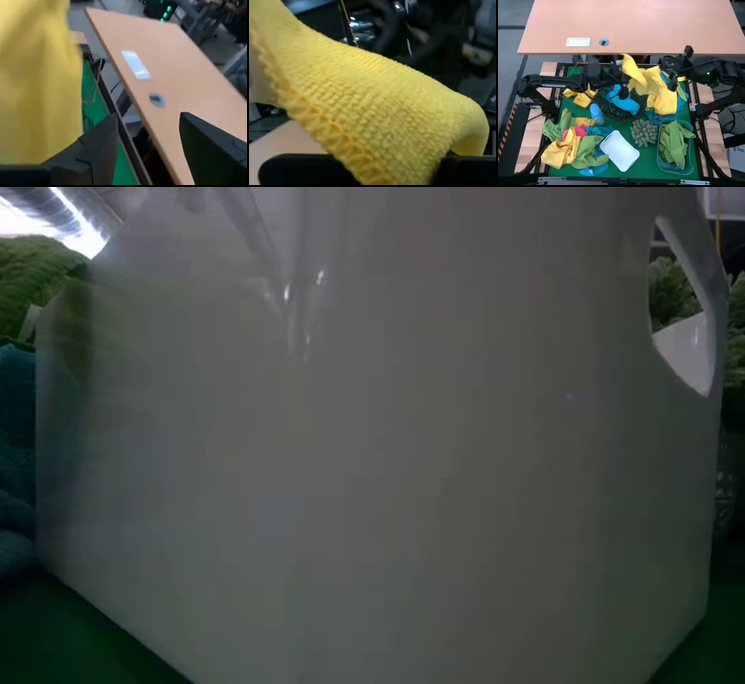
What is the direct line distance between point column 216, row 158 and point column 97, row 148?
A. 4 cm
B. 3 cm
A
I'd like the distance from the camera to point column 97, row 148.
A. 7 cm
B. 10 cm
C. 5 cm
A
how far is point column 244, row 69 from point column 191, row 26 in real life
A. 473 cm
B. 229 cm
C. 973 cm
D. 111 cm
D
How far does point column 216, row 158 lie from the point of view of this shot?
A. 7 cm
B. 4 cm
C. 2 cm
A
Check whether the distance from the camera to point column 92, row 140 exceeds 11 cm.
A. Yes
B. No
B
How much depth separates point column 140, row 176 from point column 191, row 26?
A. 283 cm
B. 188 cm
C. 125 cm
D. 83 cm
A
